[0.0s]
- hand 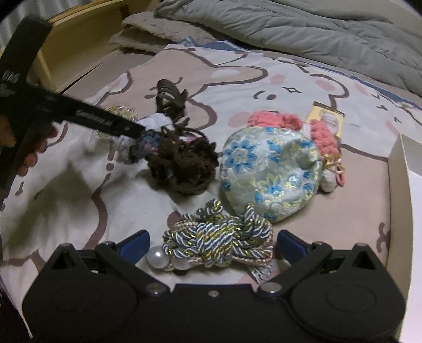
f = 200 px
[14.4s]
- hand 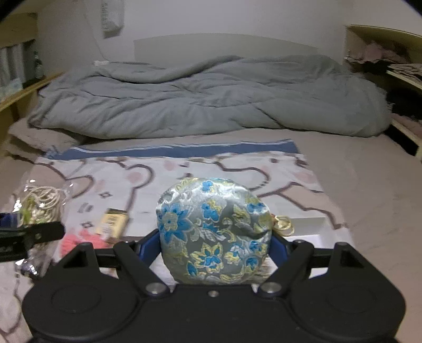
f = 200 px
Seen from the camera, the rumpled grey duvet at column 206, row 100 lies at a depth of 72.4cm.
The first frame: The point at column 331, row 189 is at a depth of 17.9cm.
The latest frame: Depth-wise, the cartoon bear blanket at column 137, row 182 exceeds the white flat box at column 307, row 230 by 14.7cm.
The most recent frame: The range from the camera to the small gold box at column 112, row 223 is 35.5cm.
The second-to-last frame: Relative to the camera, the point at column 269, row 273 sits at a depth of 13.9cm.
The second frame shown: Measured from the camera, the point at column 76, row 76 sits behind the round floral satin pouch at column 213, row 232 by 61.5cm.
